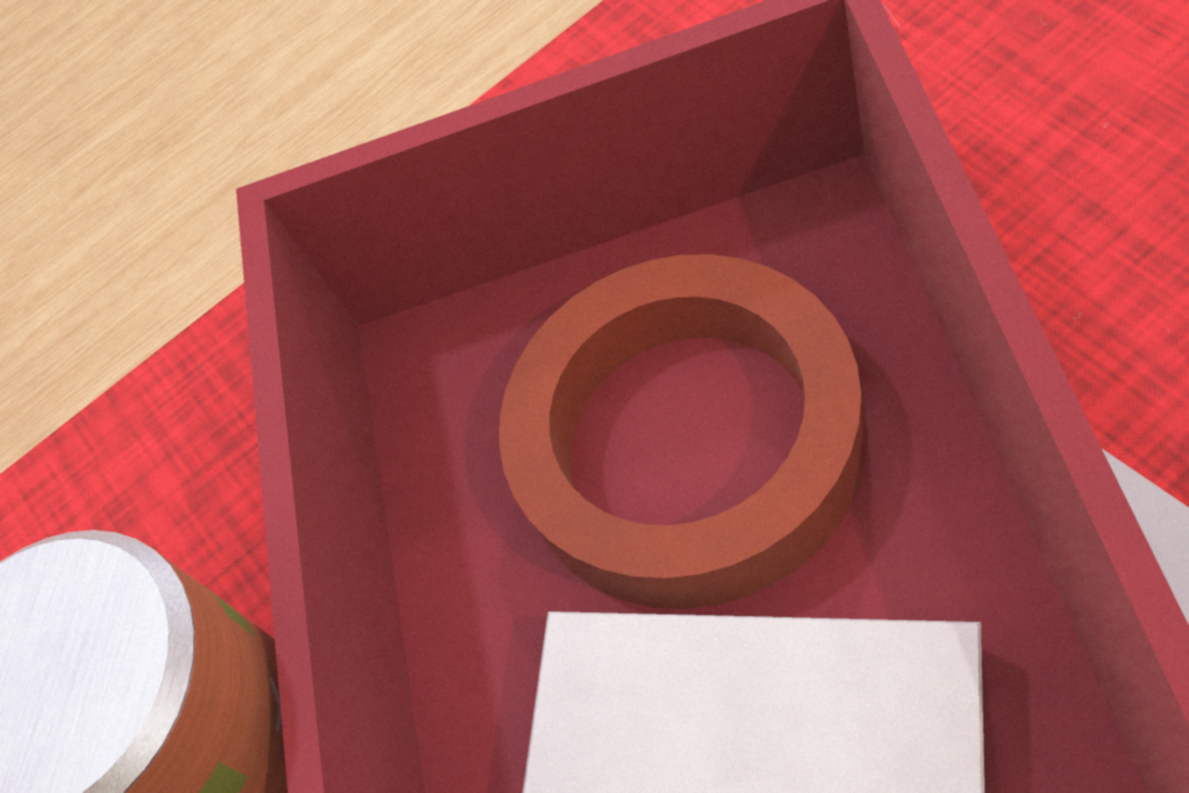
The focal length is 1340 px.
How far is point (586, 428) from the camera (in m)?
0.421
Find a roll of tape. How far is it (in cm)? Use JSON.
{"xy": [642, 324], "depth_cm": 41.8}
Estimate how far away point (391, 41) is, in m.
1.545
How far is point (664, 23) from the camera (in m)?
0.506
